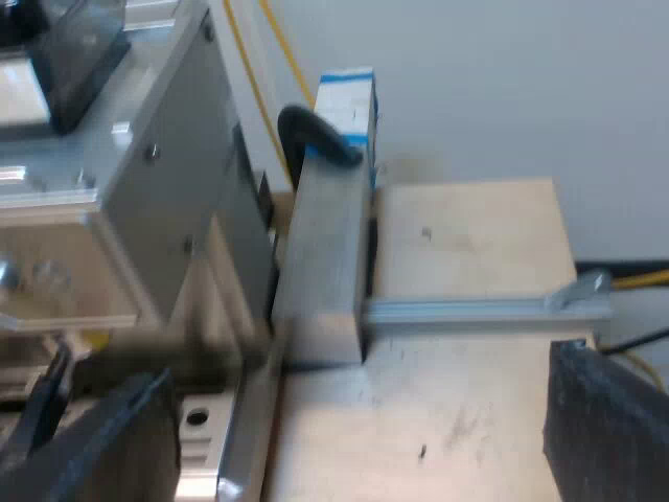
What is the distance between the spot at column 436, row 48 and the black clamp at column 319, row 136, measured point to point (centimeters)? 54.1 cm.
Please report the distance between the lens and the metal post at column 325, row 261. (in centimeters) 63.0 cm.
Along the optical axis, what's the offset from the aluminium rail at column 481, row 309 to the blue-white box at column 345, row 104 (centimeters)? 22.5 cm.
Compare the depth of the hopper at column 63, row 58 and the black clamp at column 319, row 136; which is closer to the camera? The hopper.
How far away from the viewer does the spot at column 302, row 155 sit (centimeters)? 79.8 cm.
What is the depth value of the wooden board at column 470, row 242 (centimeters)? 74.0 cm.
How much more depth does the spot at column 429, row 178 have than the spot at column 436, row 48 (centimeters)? 19.4 cm.
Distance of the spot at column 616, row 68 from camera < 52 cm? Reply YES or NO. NO.
